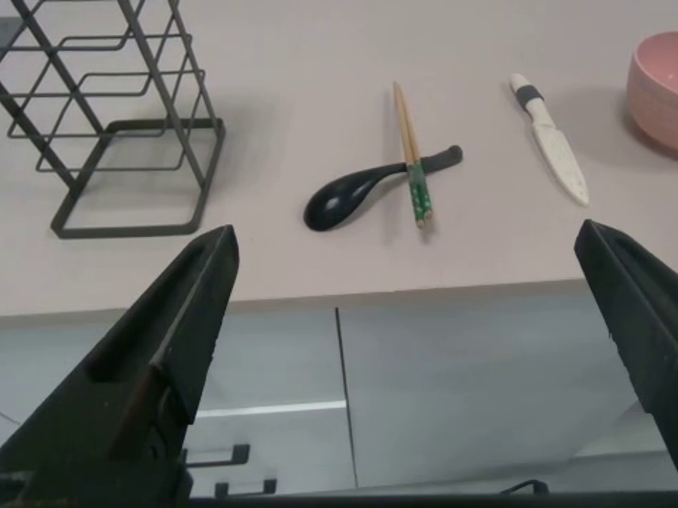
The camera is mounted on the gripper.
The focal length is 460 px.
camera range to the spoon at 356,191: 0.370 meters.
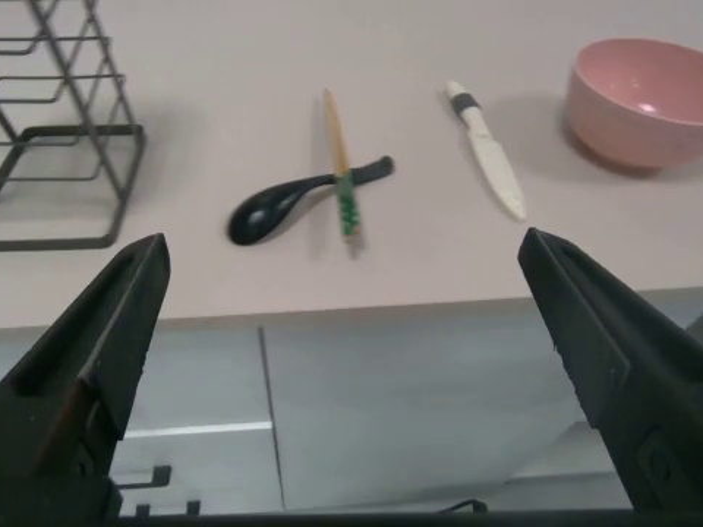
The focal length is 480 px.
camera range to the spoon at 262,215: 0.356 meters.
